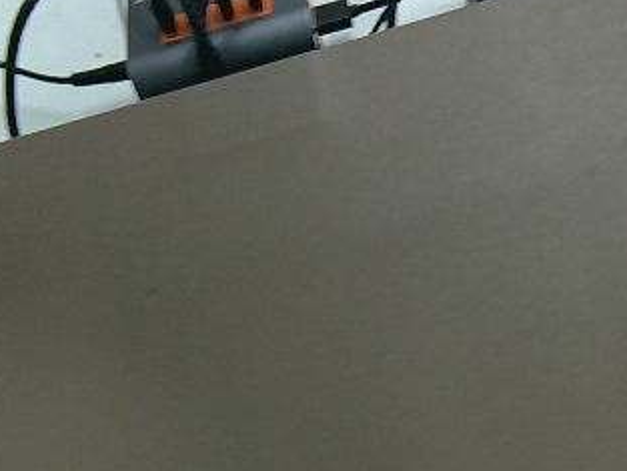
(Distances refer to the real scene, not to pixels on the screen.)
Prompt: What distance is there between the spot at column 393, row 341 and the spot at column 551, row 275? A rough figure will do.
Response: 6 centimeters

Prompt: Please estimate how far the spot at column 615, row 43 lies from the spot at column 479, row 131. A rough figure will do.
Response: 6 centimeters

Prompt: How far would I have to move to get from the spot at column 353, row 199 to the spot at column 489, row 113 in a straight line? A rough figure will do.
Response: 6 centimeters

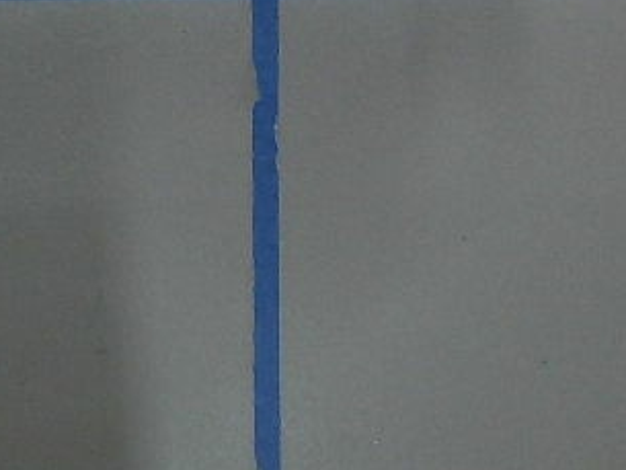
Prompt: What distance is there between the spot at column 452, row 204 and the spot at column 618, row 462? A rough figure will do.
Response: 12 centimeters

Prompt: Please estimate how far the spot at column 282, row 341 lies from the spot at column 31, row 232. A rough figure will do.
Response: 10 centimeters

Prompt: How far would I have to move to get from the spot at column 491, row 214 to the spot at column 9, row 397 in a straight line? A rough figure will do.
Response: 20 centimeters

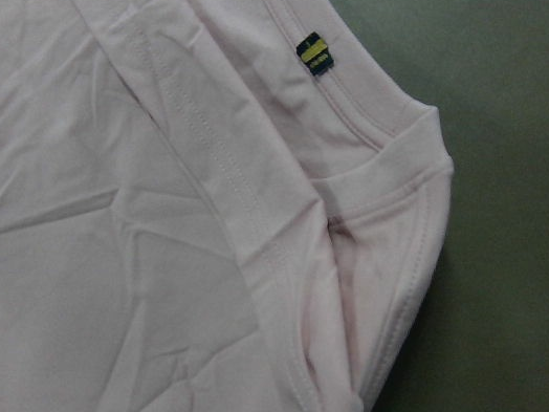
Prompt: What distance is there between the spot at column 503, row 320 and the spot at column 254, row 123? A rough figure will do.
Response: 13 centimeters

Prompt: Please estimate how far the spot at column 308, row 161 lies from the spot at column 70, row 192. A rough figure will do.
Response: 12 centimeters

Prompt: How far would I have to move to get from the spot at column 499, row 204 to the spot at column 358, row 230 in a straight line? A rough figure will do.
Response: 6 centimeters

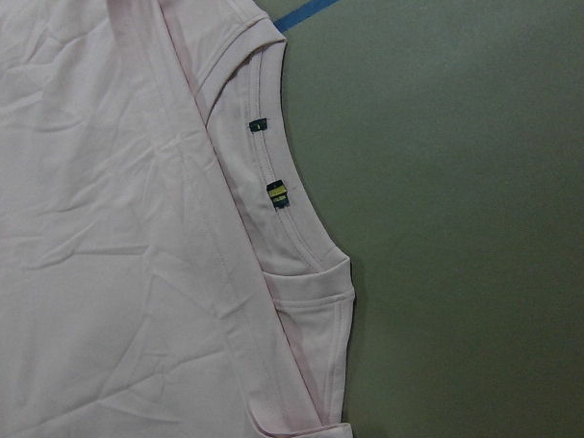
Prompt: What distance is there between the spot at column 229, row 284 and the spot at column 65, row 207? A rough figure will do.
Response: 16 centimeters

Prompt: Please estimate how far the spot at column 413, row 166 lies from the spot at column 52, row 204. A rough figure will do.
Response: 29 centimeters

Prompt: How far would I have to move to get from the spot at column 569, row 79 to the spot at column 556, row 317 in a straight line? A rough figure will do.
Response: 13 centimeters

